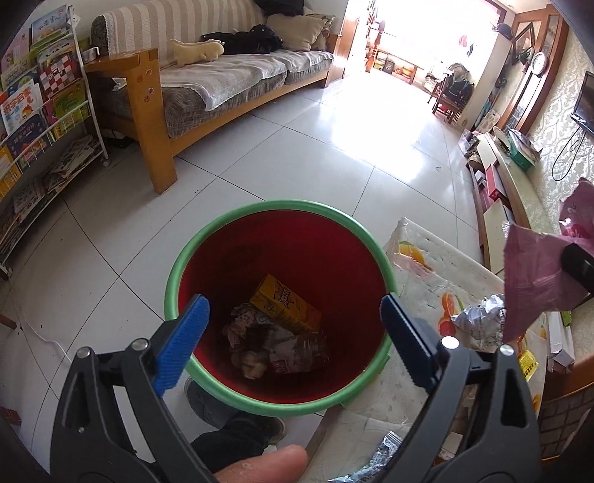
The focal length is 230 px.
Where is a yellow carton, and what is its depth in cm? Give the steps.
Location: (286, 304)
Endpoints: (278, 322), (298, 295)
Size in the image = sqrt((298 - 278)^2 + (322 - 295)^2) = 34 px
Real size: about 6.1 cm
Distance from the camera = focal length * real size / size in the image = 230 * 6.1 / 34 = 41.3 cm
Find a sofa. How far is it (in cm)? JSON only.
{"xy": [222, 81], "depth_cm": 77.6}
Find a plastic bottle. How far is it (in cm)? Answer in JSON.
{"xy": [304, 352], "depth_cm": 30.9}
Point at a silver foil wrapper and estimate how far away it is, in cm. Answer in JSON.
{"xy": [479, 319], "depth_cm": 22.2}
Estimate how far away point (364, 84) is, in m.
2.360
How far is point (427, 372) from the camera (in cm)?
5.3
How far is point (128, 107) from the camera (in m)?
0.683
